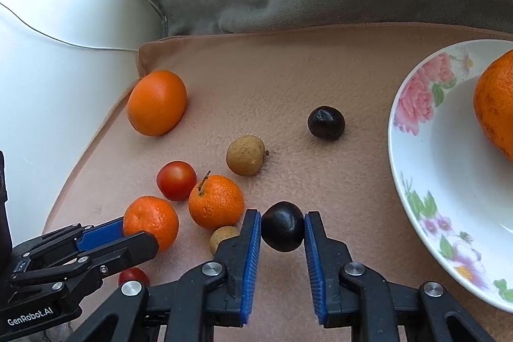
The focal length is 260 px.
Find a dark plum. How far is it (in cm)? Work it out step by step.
Pixel: (283, 226)
Edge pixels: (282, 201), (282, 252)
Size in the image = 252 − 201 = 51 px
True size ≈ 2.4 cm
Distance from the camera = focal length × true size / size in the image = 260 × 2.4 / 51 = 12.2 cm
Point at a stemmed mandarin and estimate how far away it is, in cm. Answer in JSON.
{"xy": [216, 201], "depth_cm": 15.6}
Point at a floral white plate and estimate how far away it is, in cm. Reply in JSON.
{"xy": [491, 258], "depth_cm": 8.2}
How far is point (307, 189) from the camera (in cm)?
16.6
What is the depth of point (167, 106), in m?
0.251
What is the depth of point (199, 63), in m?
0.331
